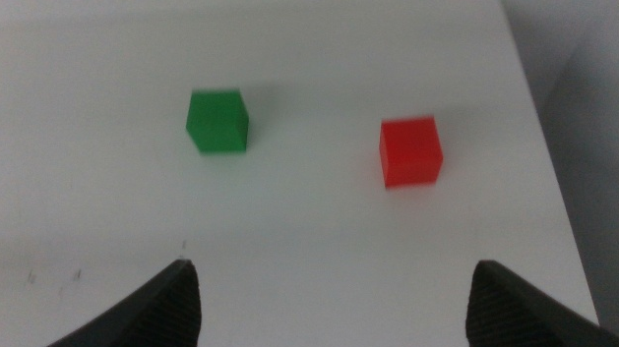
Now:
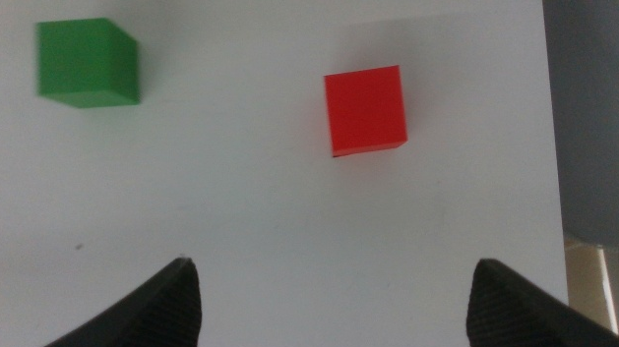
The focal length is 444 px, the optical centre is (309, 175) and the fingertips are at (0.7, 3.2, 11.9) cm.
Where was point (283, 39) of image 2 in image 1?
[351, 115]
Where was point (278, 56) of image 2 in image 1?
[347, 124]
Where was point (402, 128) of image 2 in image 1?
[439, 159]
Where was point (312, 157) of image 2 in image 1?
[369, 188]
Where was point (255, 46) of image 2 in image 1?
[331, 119]
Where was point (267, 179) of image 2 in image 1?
[333, 202]
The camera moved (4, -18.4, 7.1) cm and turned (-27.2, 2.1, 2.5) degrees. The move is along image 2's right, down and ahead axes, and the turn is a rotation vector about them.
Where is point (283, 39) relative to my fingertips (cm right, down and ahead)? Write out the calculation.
In image 1: (351, 115)
Lens distortion: small
Corrected for the turn = (351, 115) rotated by (27.2, -2.1, -2.5) degrees = (333, -136)
Shift in y = -136 - 39 = -175 px
Pixels from centre = -136 - 175 = -311 px
Depth = (focal length * move down - pixels from centre * move ahead) / shift = (444 * (-18.4) - (-311) * 7.1) / (-175) = (-8169.6 - (-2208.1)) / (-175) = -5961.5 / (-175) = 34.1 cm
Right of the camera ~ -1.9 cm
Down from the camera ~ -10.3 cm
Offset = (right, down, depth) - fingertips = (-1.9, -10.3, 34.1) - (0.7, 3.2, 11.9) = (-2.6, -13.5, 22.2) cm
Would closing now pinch that exact spot? no
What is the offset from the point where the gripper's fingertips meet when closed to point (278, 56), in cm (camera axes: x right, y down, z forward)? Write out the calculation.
In image 1: (347, 124)
Lens distortion: small
Corrected for the turn = (347, 124) rotated by (27.2, -2.1, -2.5) degrees = (328, -123)
Shift in y = -123 - 56 = -179 px
Pixels from centre = -123 - 175 = -298 px
Depth = (focal length * move down - pixels from centre * move ahead) / shift = (444 * (-18.4) - (-298) * 7.1) / (-179) = (-8169.6 - (-2115.8)) / (-179) = -6053.8 / (-179) = 33.8 cm
Right of the camera = (x - centre x) * depth / focal length = (278 - 309) * 33.8 / 444 = -2.4 cm
Down from the camera = (y - centre y) * depth / focal length = (56 - 175) * 33.8 / 444 = -9.1 cm
Offset = (right, down, depth) - fingertips = (-2.4, -9.1, 33.8) - (0.7, 3.2, 11.9) = (-3.1, -12.3, 21.9) cm
Would closing now pinch that exact spot? no
